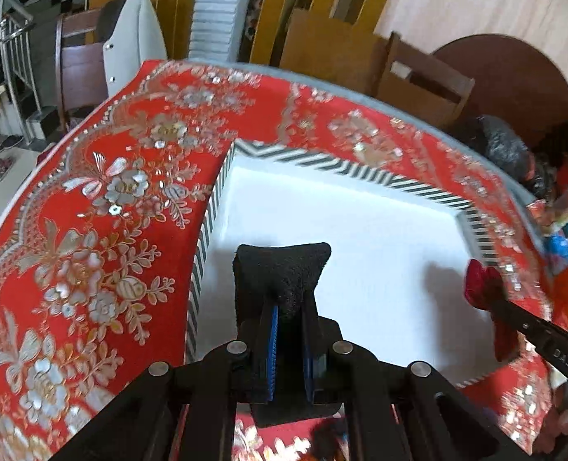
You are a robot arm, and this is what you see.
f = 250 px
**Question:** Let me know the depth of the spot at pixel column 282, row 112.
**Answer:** 14.2 in

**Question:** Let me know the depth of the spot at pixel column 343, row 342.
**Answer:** 3.2 in

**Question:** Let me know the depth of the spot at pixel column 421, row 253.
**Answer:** 10.0 in

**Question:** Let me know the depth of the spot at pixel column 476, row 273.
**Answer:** 7.4 in

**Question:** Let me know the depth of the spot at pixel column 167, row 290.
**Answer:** 6.9 in

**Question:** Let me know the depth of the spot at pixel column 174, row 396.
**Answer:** 2.4 in

